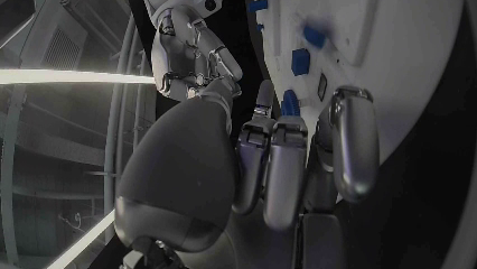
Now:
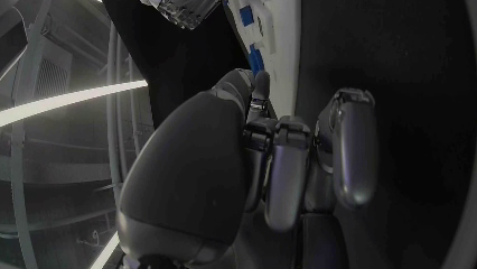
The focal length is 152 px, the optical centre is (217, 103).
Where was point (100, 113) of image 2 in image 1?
[104, 99]
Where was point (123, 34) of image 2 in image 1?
[140, 27]
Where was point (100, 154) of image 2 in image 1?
[97, 138]
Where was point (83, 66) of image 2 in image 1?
[96, 47]
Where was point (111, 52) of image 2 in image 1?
[126, 41]
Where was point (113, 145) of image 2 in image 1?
[112, 134]
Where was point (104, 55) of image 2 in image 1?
[119, 42]
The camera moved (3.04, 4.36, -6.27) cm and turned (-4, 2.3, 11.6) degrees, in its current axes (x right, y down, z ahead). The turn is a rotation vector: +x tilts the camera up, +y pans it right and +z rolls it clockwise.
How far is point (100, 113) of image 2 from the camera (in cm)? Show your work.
Match in image 1: (104, 99)
Lens distortion: too large to triangulate
Depth by eye: about 227.7 cm
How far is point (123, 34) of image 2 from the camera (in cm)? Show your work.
Match in image 1: (140, 27)
Lens distortion: too large to triangulate
Depth by eye: about 140.6 cm
